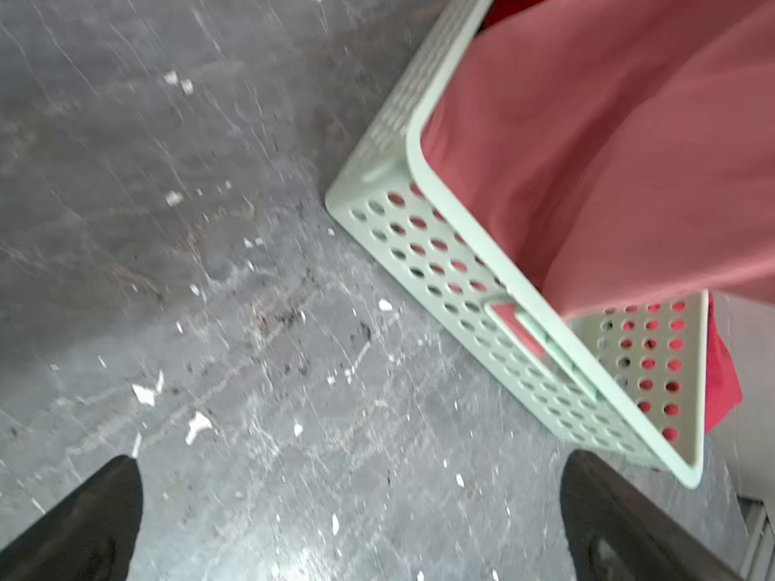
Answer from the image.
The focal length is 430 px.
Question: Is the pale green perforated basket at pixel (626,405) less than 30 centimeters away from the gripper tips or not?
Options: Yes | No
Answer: Yes

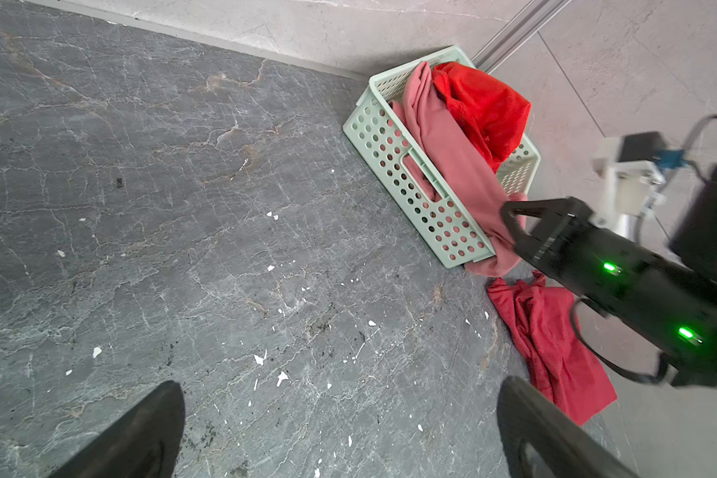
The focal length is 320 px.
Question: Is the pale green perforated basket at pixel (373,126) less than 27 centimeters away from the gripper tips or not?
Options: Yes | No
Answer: No

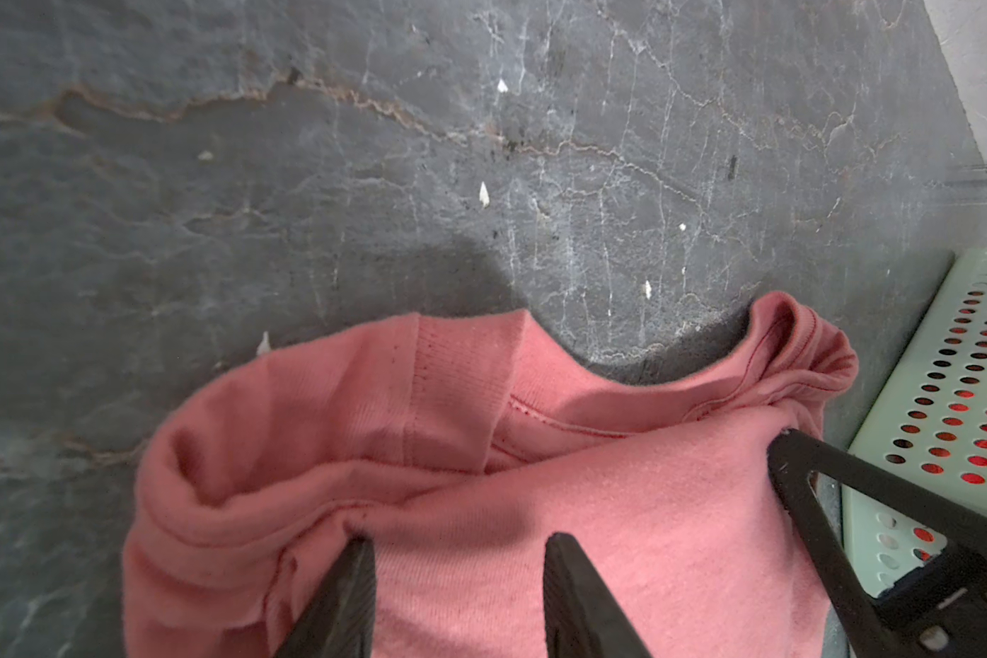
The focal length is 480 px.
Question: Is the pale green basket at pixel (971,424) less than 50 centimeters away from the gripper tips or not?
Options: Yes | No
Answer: Yes

